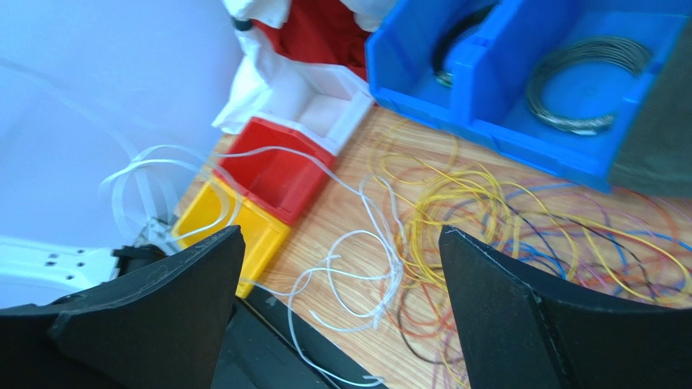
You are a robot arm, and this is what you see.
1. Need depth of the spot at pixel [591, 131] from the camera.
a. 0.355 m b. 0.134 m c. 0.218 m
a
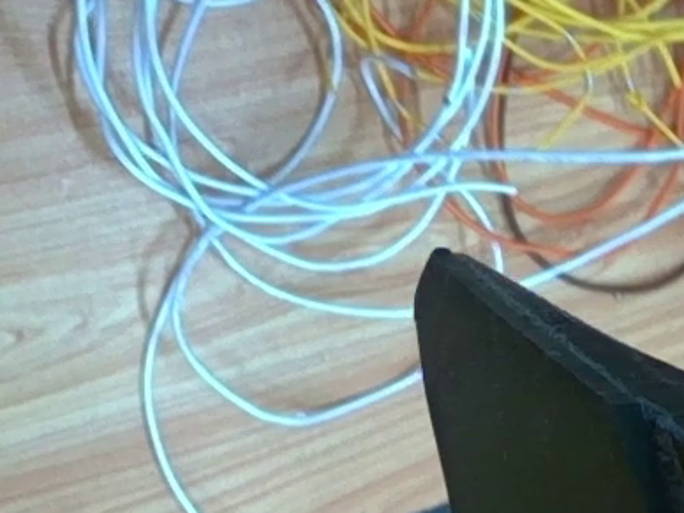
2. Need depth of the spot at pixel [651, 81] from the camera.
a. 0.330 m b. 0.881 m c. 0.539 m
a
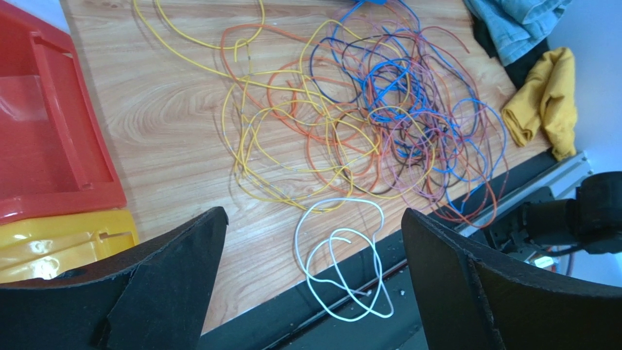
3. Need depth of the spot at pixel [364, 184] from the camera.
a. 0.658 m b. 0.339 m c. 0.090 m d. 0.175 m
b
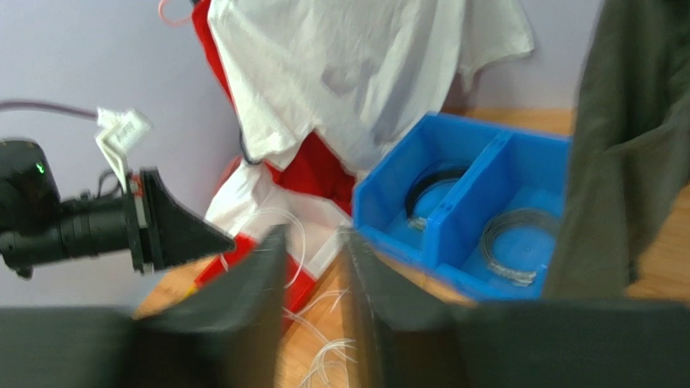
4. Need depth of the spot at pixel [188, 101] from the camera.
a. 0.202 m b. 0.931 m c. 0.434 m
b
